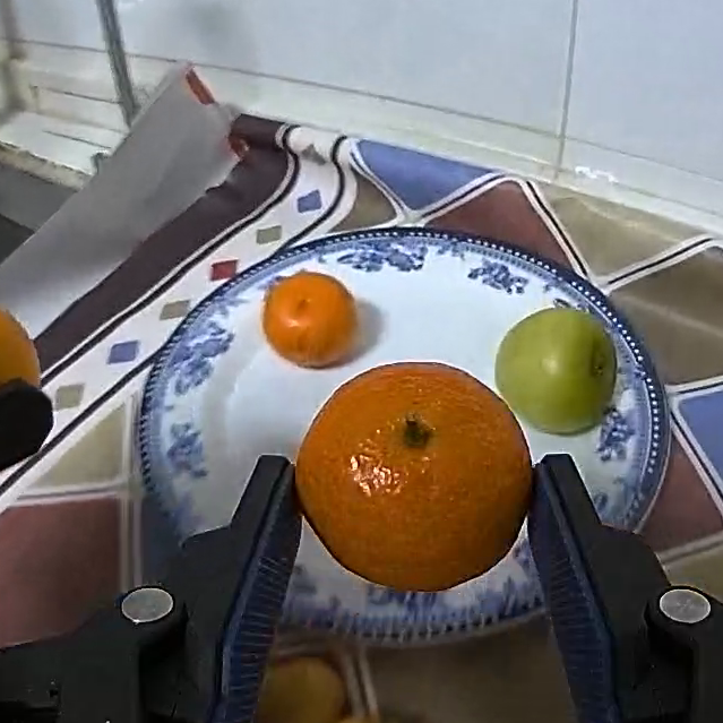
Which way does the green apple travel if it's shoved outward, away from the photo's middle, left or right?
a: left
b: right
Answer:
b
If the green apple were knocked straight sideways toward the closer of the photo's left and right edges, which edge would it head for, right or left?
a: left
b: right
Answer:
b
